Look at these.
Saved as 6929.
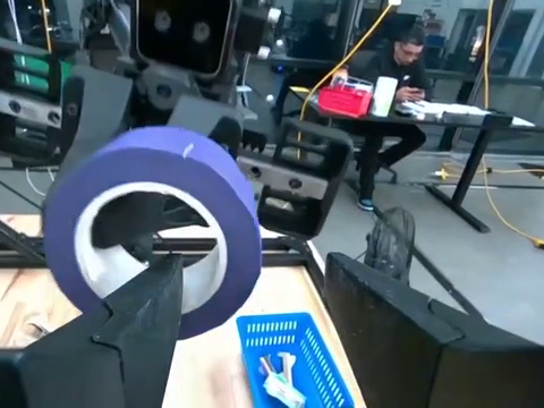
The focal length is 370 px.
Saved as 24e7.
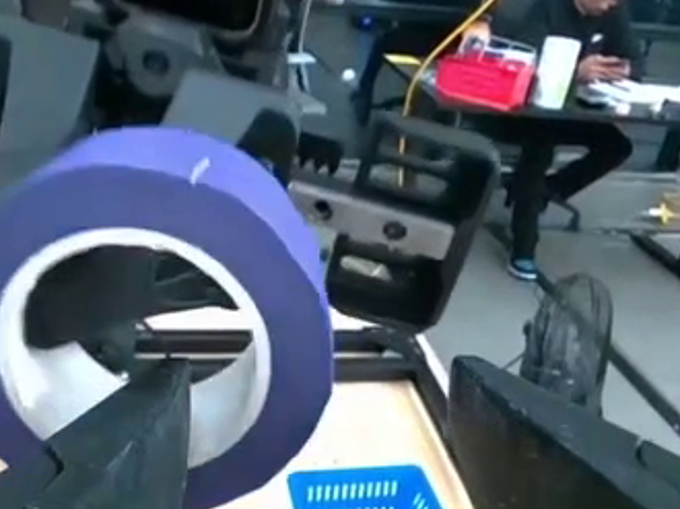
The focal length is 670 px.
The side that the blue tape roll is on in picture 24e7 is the left.
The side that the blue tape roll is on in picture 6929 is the left.
